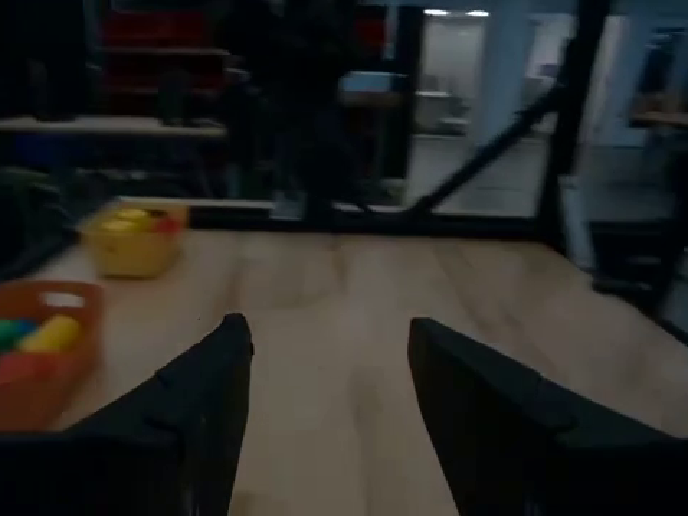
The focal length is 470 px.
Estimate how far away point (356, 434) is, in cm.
33.3
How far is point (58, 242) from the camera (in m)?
0.654
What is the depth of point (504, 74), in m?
3.865
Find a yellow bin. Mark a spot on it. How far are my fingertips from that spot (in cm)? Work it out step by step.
Where the fingertips would meet: pixel (338, 342), depth ≈ 11.0 cm
Yellow bin: pixel (134, 251), depth ≈ 55.9 cm
Ahead = object depth - fingertip depth = 55.9 - 11.0 = 44.9 cm
Right of the fingertips ≈ -20.3 cm
Down from the fingertips ≈ -3.1 cm
Distance = sqrt(ahead^2 + right^2 + down^2) = sqrt(44.9^2 + (-20.3)^2 + (-3.1)^2) = 49.4 cm
